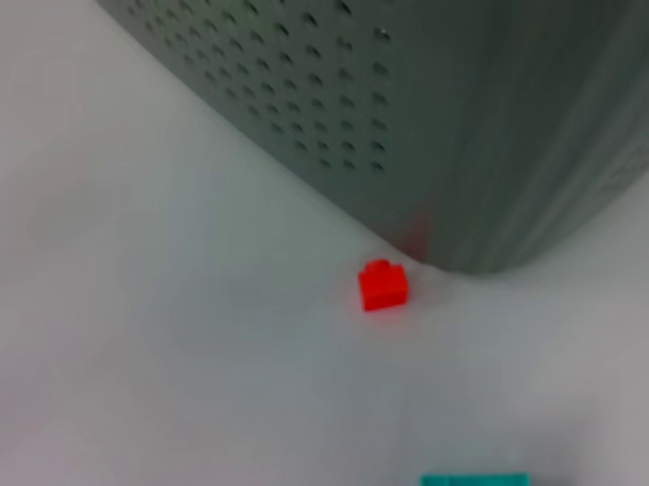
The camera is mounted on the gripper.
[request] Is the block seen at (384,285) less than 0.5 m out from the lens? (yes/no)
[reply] Yes
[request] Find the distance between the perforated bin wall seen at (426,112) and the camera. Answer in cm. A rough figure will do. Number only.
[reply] 13
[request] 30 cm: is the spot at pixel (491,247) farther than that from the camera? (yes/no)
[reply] No
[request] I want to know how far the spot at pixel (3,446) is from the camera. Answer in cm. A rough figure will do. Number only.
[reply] 22
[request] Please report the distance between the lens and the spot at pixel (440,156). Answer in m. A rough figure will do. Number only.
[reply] 0.14
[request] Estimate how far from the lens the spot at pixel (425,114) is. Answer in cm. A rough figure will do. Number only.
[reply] 13
